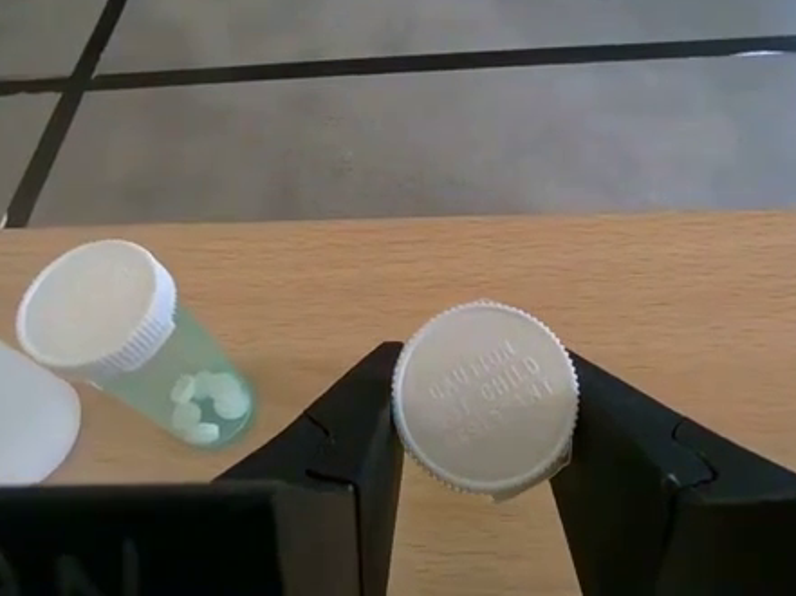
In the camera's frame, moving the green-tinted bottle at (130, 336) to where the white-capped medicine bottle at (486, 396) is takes 6.0 cm right, 0.7 cm down and 1.8 cm back.
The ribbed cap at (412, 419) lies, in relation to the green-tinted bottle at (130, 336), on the right side of it in the image.
